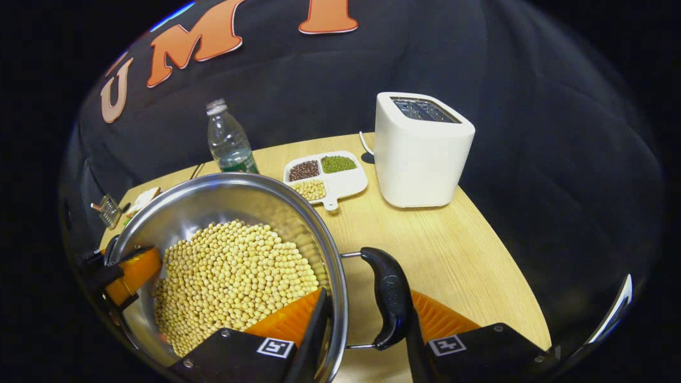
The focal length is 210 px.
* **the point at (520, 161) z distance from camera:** 43.1 cm.
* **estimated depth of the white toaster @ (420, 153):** 25.6 cm.
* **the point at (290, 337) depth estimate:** 7.0 cm.
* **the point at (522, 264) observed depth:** 42.3 cm.
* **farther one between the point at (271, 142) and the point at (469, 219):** The point at (271, 142).
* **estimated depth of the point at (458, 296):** 19.7 cm.
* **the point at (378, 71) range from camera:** 52.8 cm.
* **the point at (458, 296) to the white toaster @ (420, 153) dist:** 22.6 cm.
